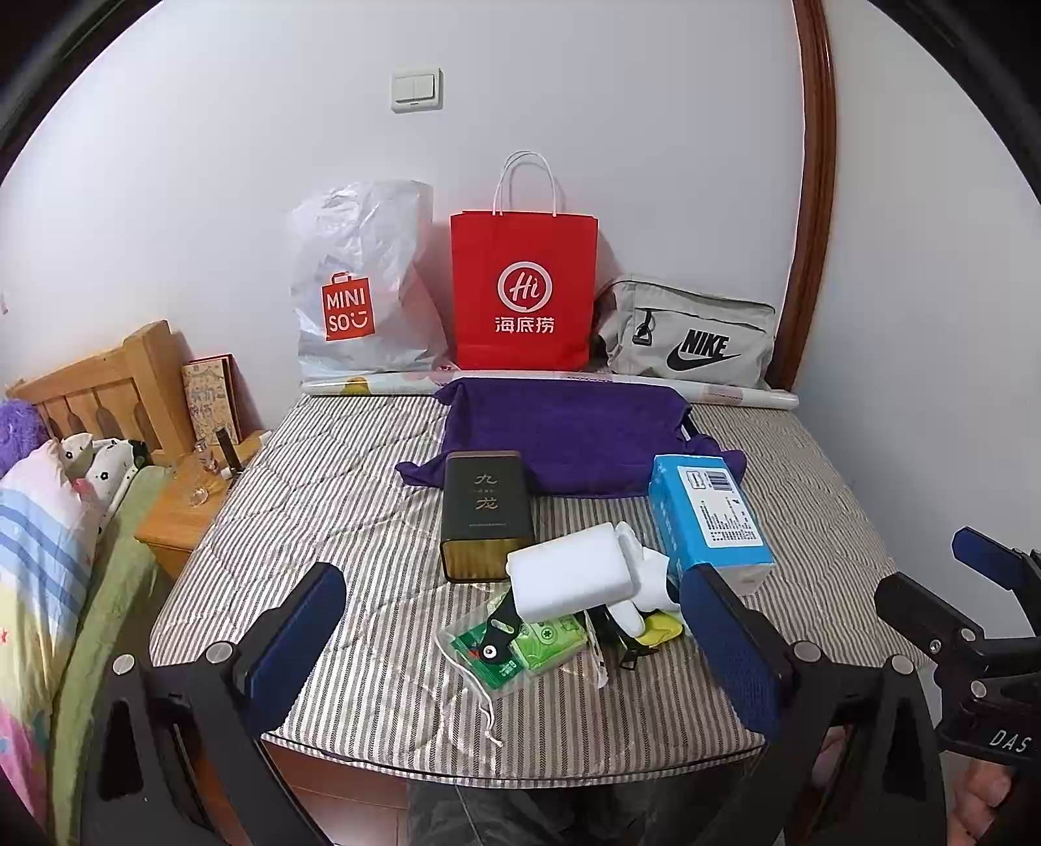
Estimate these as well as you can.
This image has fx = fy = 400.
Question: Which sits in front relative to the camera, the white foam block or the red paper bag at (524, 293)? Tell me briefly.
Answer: The white foam block, I think.

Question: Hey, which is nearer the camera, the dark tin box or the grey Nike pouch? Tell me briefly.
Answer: Should be the dark tin box.

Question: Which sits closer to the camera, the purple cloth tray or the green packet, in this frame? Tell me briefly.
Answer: Looks like the green packet.

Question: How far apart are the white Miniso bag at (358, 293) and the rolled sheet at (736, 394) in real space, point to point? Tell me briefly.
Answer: About 25.3 in.

